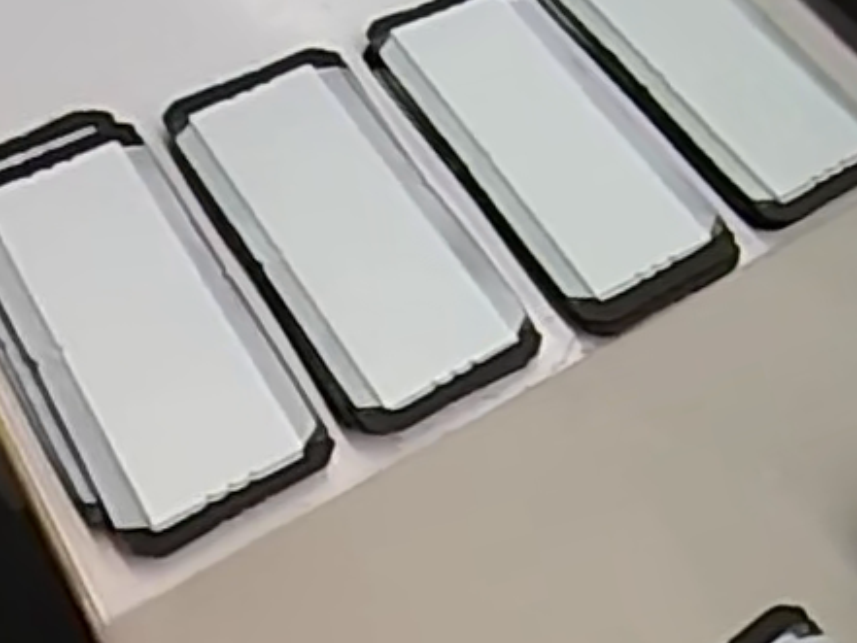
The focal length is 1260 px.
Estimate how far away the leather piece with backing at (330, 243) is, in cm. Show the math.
Opposite edges: (245, 75), (455, 404)
Actual size ~ 14.3 cm
Size in the image = sqrt((455 - 245)**2 + (404 - 75)**2) = 390 px
Depth = focal length * actual size / size in the image = 1260 * 14.3 / 390 = 46.2 cm
